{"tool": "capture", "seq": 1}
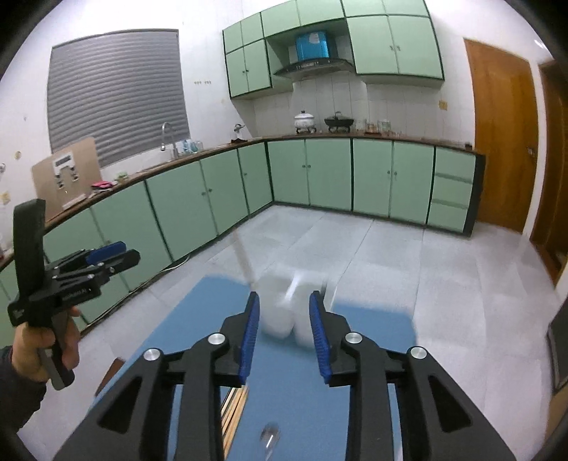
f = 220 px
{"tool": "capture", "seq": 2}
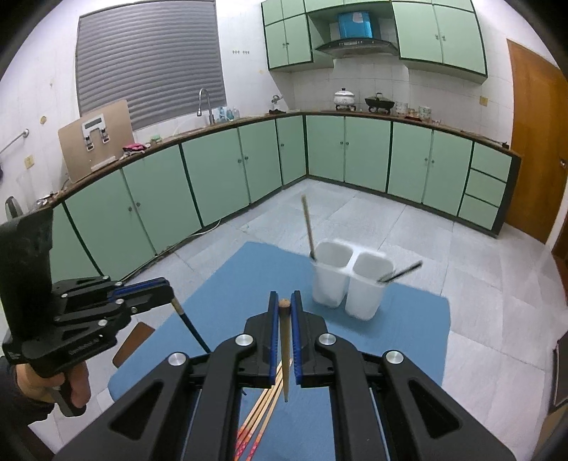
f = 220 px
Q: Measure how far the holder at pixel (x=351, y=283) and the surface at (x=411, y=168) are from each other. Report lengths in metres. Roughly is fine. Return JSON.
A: {"result_m": 1.7}
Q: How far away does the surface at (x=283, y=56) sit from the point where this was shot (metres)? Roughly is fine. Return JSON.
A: {"result_m": 1.8}
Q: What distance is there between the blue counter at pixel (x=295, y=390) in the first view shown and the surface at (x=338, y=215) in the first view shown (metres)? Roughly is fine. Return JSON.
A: {"result_m": 1.9}
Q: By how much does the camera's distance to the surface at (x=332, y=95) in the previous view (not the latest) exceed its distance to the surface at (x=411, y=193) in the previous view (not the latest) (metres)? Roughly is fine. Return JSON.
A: {"result_m": 0.4}
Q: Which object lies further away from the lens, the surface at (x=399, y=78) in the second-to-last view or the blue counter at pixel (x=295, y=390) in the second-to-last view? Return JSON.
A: {"result": "surface at (x=399, y=78) in the second-to-last view"}
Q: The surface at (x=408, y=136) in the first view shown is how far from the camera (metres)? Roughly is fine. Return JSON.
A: {"result_m": 1.6}
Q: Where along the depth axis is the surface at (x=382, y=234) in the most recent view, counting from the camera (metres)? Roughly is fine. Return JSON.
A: {"result_m": 1.5}
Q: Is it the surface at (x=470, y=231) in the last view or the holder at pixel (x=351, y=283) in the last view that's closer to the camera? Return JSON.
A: {"result": "holder at pixel (x=351, y=283) in the last view"}
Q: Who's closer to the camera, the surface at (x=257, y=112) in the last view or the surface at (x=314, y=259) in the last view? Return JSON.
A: {"result": "surface at (x=314, y=259) in the last view"}
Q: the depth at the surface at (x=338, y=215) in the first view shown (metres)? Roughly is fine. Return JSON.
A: {"result_m": 2.1}
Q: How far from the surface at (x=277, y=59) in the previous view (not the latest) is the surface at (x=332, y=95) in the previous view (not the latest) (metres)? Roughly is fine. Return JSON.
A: {"result_m": 0.8}
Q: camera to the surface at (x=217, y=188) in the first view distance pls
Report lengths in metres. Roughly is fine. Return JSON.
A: {"result_m": 1.8}
